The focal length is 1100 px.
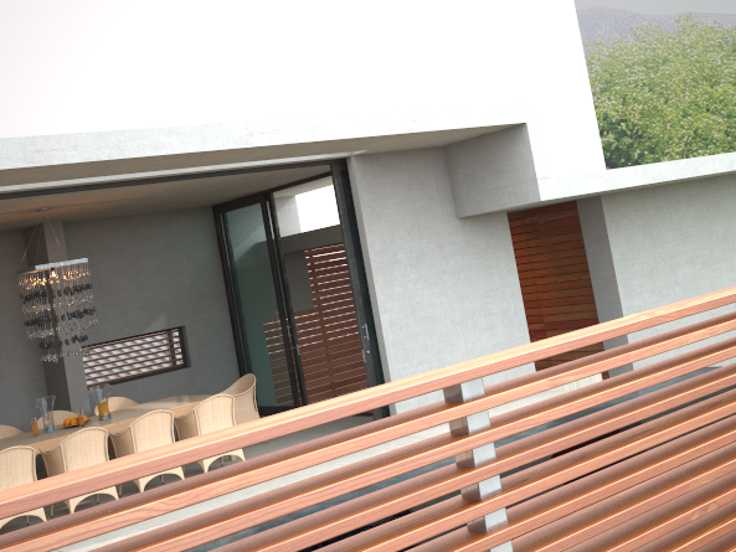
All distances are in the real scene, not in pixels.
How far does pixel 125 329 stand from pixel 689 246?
8389 mm

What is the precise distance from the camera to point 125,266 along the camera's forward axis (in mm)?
16222

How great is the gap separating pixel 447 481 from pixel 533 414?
0.36 metres

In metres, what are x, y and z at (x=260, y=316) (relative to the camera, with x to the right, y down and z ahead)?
(-1.58, 0.59, 16.49)

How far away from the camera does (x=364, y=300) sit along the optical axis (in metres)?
13.0

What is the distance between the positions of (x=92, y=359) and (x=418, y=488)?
45.2ft

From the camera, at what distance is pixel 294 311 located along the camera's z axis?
58.5 ft

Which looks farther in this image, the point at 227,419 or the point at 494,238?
the point at 494,238

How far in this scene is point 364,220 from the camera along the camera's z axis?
12.8 m

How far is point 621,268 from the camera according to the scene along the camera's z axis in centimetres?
1537

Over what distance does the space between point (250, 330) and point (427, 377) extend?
14034 mm

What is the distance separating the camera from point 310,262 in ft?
61.1

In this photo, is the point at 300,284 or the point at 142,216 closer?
the point at 142,216

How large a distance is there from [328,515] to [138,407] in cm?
1123

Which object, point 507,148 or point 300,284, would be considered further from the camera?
point 300,284

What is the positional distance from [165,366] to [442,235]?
17.5 ft

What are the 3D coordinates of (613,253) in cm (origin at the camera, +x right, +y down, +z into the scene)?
(346, -31, 1531)

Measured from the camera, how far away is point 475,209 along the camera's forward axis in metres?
13.3

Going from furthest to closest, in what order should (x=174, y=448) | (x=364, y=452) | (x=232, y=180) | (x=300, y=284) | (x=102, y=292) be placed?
(x=300, y=284) → (x=102, y=292) → (x=232, y=180) → (x=364, y=452) → (x=174, y=448)

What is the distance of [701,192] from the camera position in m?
16.7

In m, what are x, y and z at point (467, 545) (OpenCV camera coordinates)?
(0.26, 0.68, 2.86)

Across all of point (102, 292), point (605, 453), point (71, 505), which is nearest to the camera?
point (605, 453)

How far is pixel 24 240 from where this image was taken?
15402mm
